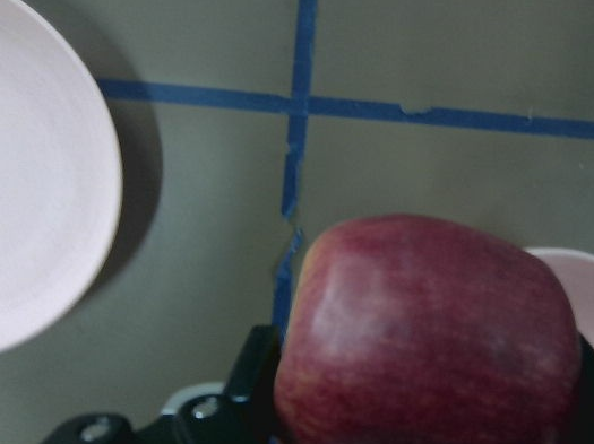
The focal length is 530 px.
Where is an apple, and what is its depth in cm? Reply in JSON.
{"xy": [429, 353], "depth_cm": 11.3}
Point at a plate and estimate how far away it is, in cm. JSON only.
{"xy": [44, 246], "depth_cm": 27.9}
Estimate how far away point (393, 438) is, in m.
0.111
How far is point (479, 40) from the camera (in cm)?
28.3
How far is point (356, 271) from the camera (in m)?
0.123
